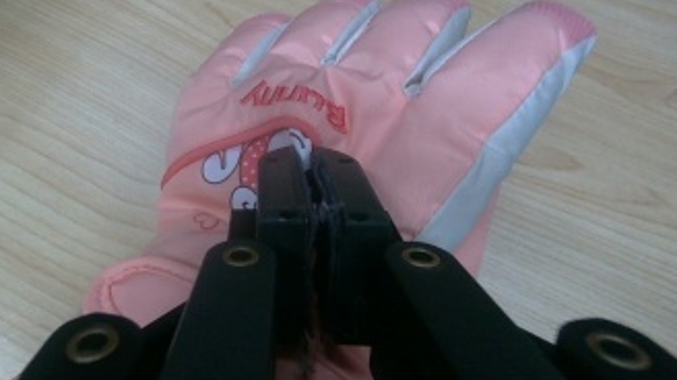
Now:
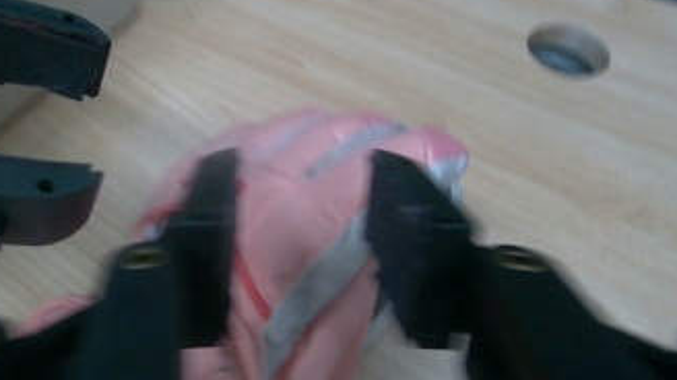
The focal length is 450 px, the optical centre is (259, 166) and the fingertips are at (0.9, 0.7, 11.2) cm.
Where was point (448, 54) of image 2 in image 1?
out of view
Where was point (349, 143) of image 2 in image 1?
[447, 35]
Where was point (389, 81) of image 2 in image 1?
out of view
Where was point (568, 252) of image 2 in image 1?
[612, 141]
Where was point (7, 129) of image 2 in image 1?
out of view
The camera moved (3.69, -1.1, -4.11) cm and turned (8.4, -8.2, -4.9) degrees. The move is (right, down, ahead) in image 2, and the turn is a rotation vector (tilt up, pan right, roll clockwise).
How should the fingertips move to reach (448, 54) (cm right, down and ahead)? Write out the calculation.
Same point in image 1: out of view, so can't triangulate
Depth ~ 29.6 cm
Right of the camera = (x - centre x) * depth / focal length = (448 - 259) * 29.6 / 450 = 12.4 cm
Down from the camera = (y - centre y) * depth / focal length = (54 - 166) * 29.6 / 450 = -7.4 cm
Offset = (right, down, depth) - fingertips = (12.4, -7.4, 29.6) - (0.9, 0.7, 11.2) = (11.5, -8.1, 18.4) cm
Is that point where the fingertips would close? no
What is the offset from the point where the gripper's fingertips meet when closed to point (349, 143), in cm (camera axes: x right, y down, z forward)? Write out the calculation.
Same point in image 1: (447, 35)
Lens distortion: small
Without the rotation = (447, 35) rotated by (-8.4, 8.2, 4.9) degrees = (529, 117)
Disparity in x = 529 - 349 = 180 px
Pixels from centre = 529 - 259 = 270 px
Depth = (focal length * move right - pixels from centre * move ahead) / disparity = (450 * 3.69 - 270 * (-4.11)) / 180 = (1660.5 - (-1109.7)) / 180 = 2770.2 / 180 = 15.4 cm
Right of the camera = (x - centre x) * depth / focal length = (349 - 259) * 15.4 / 450 = 3.1 cm
Down from the camera = (y - centre y) * depth / focal length = (143 - 166) * 15.4 / 450 = -0.8 cm
Offset = (right, down, depth) - fingertips = (3.1, -0.8, 15.4) - (0.9, 0.7, 11.2) = (2.2, -1.5, 4.2) cm
Is that point where the fingertips would close? no
